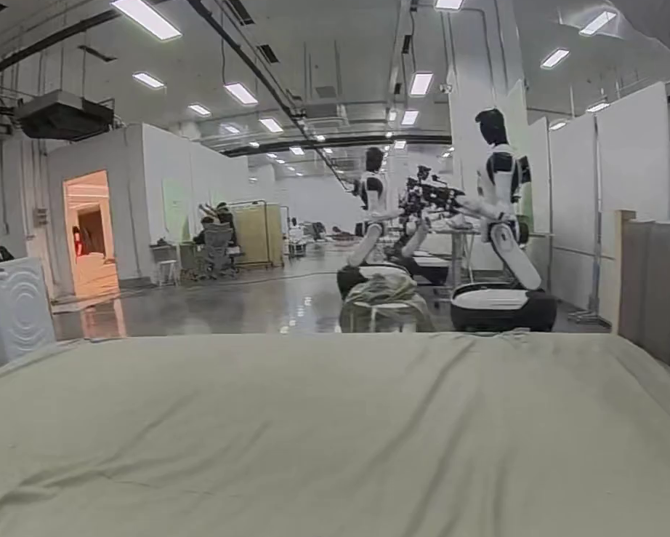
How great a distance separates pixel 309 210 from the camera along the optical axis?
8568 millimetres

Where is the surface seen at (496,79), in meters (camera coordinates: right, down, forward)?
(2.418, -3.008, 5.788)

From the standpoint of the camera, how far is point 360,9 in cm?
687.2

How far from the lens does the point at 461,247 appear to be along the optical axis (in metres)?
4.464

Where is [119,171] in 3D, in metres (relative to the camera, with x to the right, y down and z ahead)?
(-3.982, -2.021, 7.141)

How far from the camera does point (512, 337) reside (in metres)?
1.082

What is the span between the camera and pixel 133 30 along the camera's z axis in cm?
679.1

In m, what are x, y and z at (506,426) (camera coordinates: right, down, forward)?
(0.266, 0.229, 0.566)

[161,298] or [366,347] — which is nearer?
[366,347]

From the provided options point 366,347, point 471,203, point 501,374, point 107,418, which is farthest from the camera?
point 471,203

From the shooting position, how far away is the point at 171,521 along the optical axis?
0.366 meters

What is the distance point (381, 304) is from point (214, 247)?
20.903 ft

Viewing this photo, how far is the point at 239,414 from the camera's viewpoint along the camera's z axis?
2.134 feet

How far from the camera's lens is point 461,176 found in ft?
19.881

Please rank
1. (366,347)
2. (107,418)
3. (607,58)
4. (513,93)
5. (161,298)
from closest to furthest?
(107,418), (366,347), (513,93), (161,298), (607,58)

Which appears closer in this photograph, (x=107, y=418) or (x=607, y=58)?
(x=107, y=418)

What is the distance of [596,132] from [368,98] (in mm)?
6544

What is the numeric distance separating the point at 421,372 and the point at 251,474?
1.513 ft

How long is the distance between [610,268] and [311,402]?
3.150 meters

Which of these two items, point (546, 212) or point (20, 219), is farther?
point (20, 219)

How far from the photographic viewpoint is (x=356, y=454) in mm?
509

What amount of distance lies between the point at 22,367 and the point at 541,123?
4.835 meters

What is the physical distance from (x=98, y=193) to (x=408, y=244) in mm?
6041
